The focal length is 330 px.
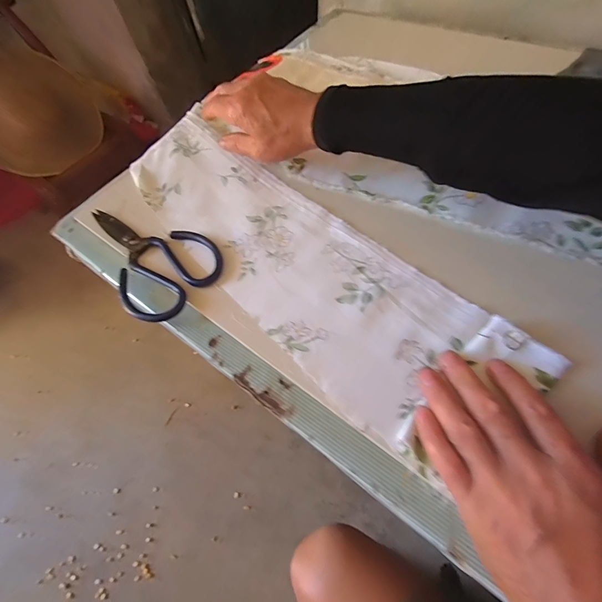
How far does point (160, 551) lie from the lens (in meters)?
0.776

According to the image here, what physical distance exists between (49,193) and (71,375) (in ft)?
1.922

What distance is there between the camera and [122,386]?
993 mm

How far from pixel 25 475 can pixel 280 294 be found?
40.75 inches

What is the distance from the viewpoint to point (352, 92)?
0.311 metres

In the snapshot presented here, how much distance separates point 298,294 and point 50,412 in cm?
104.7

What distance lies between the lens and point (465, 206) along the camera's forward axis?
0.339 m

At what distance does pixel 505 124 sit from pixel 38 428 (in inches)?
49.51

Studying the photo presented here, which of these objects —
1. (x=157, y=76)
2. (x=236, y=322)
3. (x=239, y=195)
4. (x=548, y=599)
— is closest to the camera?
(x=548, y=599)

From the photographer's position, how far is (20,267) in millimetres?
1340

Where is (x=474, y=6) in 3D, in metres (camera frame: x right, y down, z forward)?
(0.322, -0.545, 0.613)

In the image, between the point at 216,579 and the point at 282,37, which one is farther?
the point at 282,37

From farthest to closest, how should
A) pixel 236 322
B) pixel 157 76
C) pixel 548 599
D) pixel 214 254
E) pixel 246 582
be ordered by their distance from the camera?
pixel 157 76
pixel 246 582
pixel 214 254
pixel 236 322
pixel 548 599

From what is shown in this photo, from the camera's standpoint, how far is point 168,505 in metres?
0.824

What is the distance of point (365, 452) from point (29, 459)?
3.548 ft

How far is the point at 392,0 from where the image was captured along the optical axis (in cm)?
68.5

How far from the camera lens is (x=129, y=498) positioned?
83.5cm

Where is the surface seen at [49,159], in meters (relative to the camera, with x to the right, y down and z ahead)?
(-0.808, -0.454, 1.061)

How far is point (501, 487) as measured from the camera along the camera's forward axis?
0.645 ft

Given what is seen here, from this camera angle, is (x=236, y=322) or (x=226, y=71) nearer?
(x=236, y=322)

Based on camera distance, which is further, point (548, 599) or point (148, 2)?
point (148, 2)

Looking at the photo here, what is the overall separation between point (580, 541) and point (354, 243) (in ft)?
0.862

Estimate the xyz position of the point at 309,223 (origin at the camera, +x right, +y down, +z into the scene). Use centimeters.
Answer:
(0.9, -8.5, 36.1)
